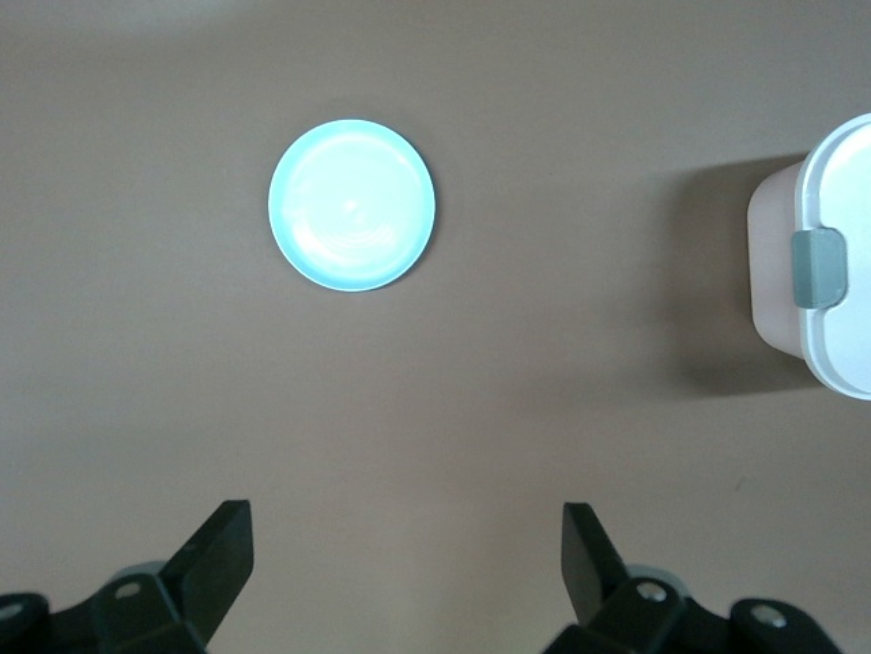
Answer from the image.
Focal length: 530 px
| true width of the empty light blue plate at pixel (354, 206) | 7 inches |
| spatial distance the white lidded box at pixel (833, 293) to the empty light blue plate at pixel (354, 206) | 18 inches |
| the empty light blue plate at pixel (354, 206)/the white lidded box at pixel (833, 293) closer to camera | the white lidded box |
